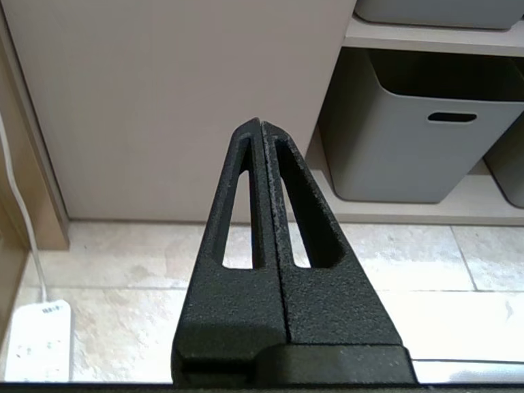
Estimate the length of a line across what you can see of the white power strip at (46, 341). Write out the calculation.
Actual size ≈ 9.5 cm
Opposite edges: (9, 341), (70, 341)
Size in pixels = 70 − 9 = 61 px
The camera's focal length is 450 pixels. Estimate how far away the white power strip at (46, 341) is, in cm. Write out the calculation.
Distance = focal length × actual size ÷ size in pixels = 450 × 9.5 ÷ 61 = 70.1 cm
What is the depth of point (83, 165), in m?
0.72
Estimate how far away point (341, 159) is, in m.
0.85
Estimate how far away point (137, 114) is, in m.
0.64
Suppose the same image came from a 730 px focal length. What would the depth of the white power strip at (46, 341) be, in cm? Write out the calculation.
Distance = focal length × actual size ÷ size in pixels = 730 × 9.5 ÷ 61 = 113.7 cm
